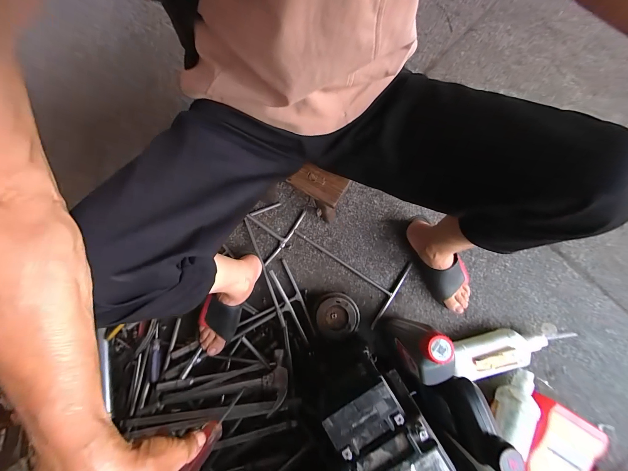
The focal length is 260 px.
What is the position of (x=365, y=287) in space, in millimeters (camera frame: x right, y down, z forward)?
(127, 129, 656)

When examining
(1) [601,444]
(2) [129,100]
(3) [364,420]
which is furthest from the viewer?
(2) [129,100]

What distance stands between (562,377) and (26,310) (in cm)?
88.7

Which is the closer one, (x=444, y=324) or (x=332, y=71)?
(x=332, y=71)

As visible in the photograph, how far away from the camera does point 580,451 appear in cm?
51.1

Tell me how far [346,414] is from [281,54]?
17.42 inches

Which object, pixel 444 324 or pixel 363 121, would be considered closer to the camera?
pixel 363 121

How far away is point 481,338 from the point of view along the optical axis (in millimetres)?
616

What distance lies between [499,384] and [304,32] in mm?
757

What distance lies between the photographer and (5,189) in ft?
0.59

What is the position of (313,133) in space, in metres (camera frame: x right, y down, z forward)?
(-0.001, -0.141, 0.367)

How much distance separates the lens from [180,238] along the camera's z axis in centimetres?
29.0

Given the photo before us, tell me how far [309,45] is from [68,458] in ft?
1.09

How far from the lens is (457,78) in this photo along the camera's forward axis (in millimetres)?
762

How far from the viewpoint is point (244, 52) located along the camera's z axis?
23.2 cm

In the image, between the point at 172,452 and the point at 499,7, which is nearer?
the point at 172,452

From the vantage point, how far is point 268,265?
0.68m

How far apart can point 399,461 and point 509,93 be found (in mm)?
927

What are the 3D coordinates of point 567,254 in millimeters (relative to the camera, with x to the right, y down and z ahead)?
(655, 49, 683)

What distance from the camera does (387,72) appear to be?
0.32 m

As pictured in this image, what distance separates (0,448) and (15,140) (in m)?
0.76

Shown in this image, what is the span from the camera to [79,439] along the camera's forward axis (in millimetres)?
175

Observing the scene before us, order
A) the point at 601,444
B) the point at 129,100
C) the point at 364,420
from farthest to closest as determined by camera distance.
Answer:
the point at 129,100
the point at 601,444
the point at 364,420
